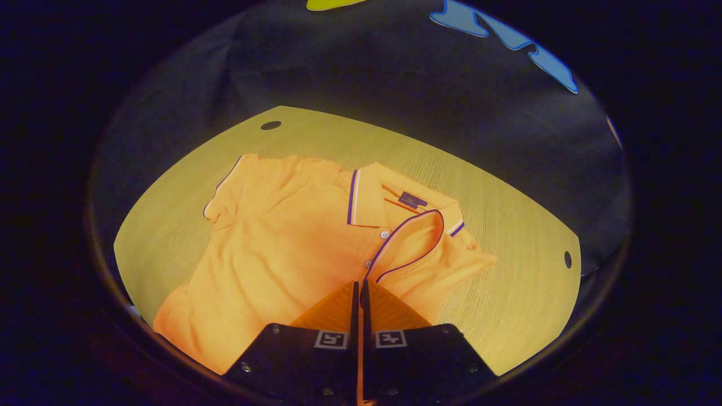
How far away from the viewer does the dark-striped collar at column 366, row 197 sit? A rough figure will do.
232 mm
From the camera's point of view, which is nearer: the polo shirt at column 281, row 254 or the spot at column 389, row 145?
the polo shirt at column 281, row 254
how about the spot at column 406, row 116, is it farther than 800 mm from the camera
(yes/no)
no
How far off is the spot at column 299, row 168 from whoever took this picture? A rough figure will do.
259 mm
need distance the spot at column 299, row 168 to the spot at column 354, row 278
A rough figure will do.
195 mm
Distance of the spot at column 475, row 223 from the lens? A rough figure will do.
243 mm
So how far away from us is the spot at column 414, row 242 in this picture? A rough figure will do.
193 mm
